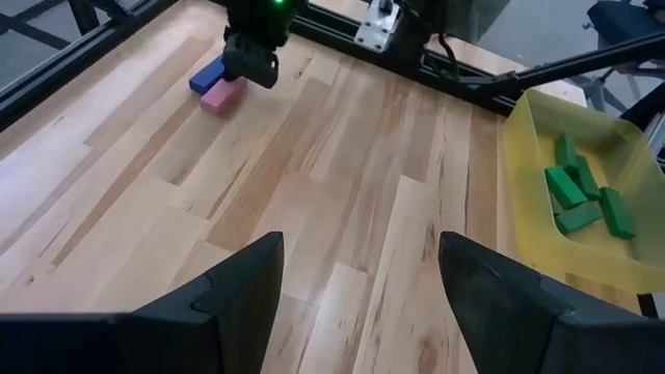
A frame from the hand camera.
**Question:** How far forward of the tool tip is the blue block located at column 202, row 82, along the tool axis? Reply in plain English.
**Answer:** About 34.2 cm, forward only.

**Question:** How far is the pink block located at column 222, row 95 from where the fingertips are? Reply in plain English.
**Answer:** Distance is 36.7 cm.

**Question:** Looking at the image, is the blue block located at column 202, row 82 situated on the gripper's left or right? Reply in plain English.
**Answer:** Going by the photo, left.

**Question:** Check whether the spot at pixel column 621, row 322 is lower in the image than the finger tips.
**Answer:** Yes.

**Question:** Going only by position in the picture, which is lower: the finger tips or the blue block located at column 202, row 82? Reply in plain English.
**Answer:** The finger tips are lower in the picture.

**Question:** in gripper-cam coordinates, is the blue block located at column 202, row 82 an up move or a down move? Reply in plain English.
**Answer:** Up, in the image.

